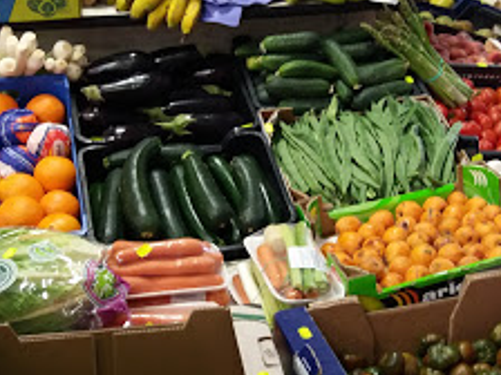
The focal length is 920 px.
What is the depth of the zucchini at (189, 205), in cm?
243.7
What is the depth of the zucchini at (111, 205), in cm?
235.5
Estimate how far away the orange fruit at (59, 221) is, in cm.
217.2
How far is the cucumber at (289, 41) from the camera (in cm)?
291.2
